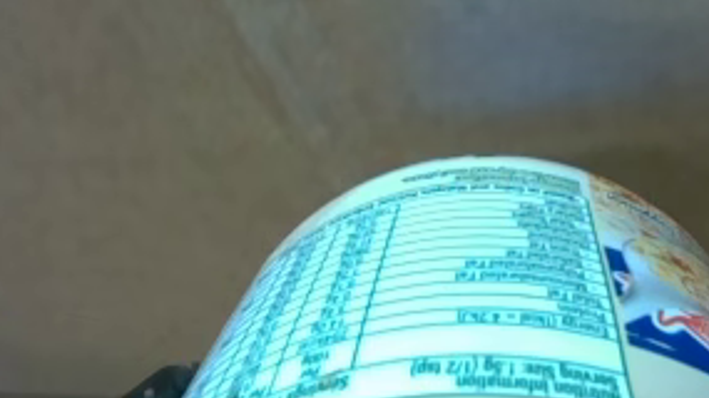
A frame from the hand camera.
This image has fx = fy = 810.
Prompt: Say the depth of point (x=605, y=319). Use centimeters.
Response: 6.9 centimeters

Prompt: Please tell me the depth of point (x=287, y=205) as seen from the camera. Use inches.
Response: 7.4 inches

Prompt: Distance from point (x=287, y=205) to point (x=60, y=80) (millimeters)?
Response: 54 millimeters

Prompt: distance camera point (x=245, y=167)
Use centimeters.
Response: 18.2 centimeters

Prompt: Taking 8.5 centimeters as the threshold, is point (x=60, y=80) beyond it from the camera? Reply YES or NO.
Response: YES

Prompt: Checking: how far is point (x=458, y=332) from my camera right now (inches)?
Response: 2.7 inches

